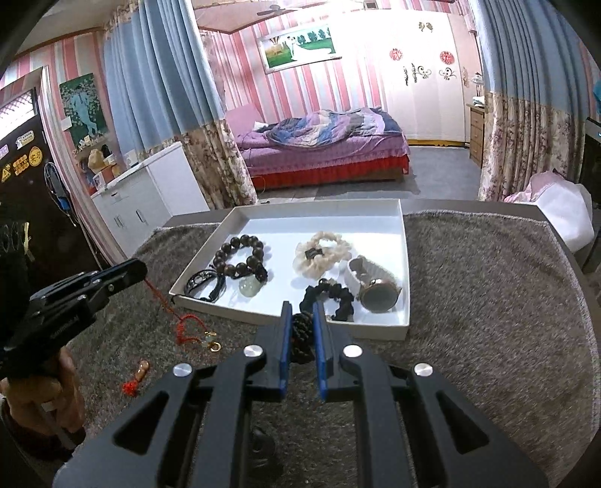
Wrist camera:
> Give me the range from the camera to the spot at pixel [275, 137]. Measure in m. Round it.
~2.17 m
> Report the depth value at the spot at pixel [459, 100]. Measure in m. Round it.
~2.21 m
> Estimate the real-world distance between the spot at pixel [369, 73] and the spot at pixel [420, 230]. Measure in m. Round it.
~3.73 m
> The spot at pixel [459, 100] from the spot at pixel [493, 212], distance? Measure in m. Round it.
~3.35 m
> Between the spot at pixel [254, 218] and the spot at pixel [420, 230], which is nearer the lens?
the spot at pixel [420, 230]
